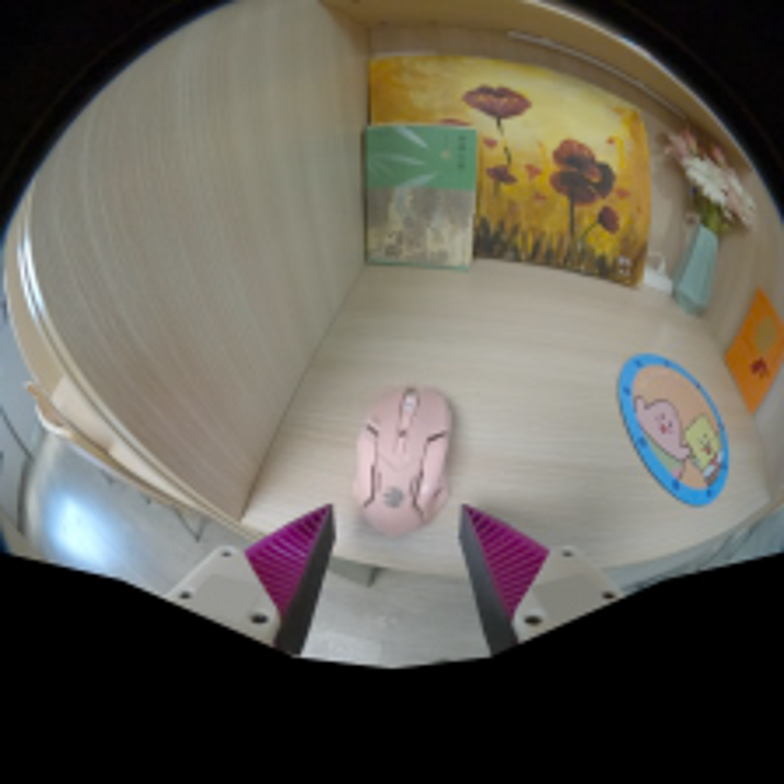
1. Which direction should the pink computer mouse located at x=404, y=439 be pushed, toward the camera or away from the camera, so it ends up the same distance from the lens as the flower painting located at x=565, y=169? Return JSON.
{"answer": "away from the camera"}
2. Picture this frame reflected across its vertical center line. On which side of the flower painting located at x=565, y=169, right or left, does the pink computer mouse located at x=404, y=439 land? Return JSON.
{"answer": "right"}
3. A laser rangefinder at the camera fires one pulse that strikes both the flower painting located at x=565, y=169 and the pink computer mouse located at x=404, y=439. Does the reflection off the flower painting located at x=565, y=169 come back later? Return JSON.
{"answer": "yes"}
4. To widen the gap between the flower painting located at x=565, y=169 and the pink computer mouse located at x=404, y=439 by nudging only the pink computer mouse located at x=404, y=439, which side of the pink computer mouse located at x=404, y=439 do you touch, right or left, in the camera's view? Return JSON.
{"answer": "right"}
